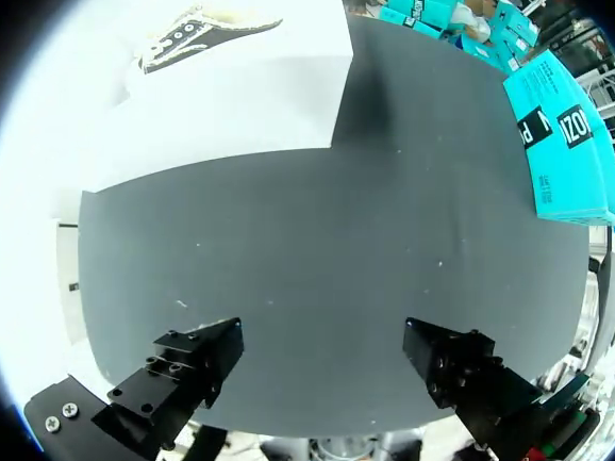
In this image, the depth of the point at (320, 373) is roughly 22cm.
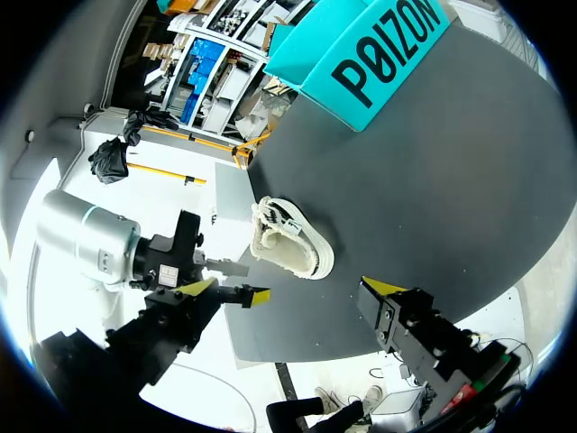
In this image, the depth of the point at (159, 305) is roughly 6cm.
